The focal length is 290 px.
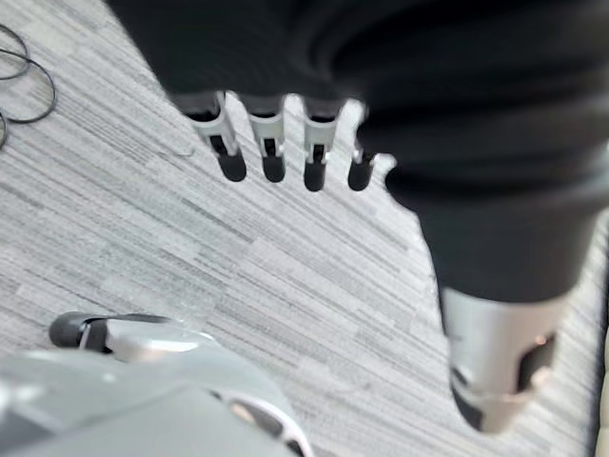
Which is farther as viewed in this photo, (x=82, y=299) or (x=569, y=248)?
(x=82, y=299)

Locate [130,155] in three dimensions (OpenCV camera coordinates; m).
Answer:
(-0.339, -0.153, 0.540)

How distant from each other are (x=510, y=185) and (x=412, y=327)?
742mm

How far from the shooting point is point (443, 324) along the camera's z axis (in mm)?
107

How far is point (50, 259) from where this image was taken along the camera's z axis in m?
0.47

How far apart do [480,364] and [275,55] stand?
116 millimetres

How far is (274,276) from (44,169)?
44.4 cm

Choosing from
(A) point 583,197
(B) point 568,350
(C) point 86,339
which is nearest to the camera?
(A) point 583,197

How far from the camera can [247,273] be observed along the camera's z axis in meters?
0.60

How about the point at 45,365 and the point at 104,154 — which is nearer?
the point at 45,365

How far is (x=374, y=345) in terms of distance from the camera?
0.69 meters

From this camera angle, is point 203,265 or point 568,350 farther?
point 568,350

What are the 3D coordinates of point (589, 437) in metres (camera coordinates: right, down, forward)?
(0.934, 0.673, 0.938)

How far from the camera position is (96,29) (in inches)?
21.72

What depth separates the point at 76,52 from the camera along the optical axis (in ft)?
1.75

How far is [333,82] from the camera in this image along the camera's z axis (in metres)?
0.06

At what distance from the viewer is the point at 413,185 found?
76 millimetres

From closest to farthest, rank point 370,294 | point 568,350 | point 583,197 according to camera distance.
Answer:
point 583,197 < point 370,294 < point 568,350

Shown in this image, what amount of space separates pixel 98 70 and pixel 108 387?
0.62m

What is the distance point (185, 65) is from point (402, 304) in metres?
0.75

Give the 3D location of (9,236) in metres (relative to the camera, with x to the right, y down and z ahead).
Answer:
(-0.483, -0.001, 0.454)

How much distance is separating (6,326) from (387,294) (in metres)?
0.72

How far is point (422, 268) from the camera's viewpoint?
77.7 cm
